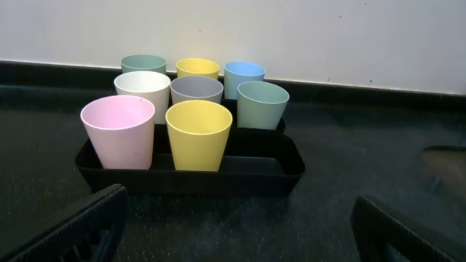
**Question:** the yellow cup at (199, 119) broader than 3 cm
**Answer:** Yep.

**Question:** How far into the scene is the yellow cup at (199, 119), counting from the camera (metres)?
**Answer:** Approx. 0.300 m.

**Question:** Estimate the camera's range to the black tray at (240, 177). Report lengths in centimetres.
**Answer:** Approx. 27.0 cm.

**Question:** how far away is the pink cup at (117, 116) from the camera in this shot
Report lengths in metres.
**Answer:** Approx. 0.295 m.

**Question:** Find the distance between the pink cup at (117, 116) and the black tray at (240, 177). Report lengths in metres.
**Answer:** Approx. 0.170 m.

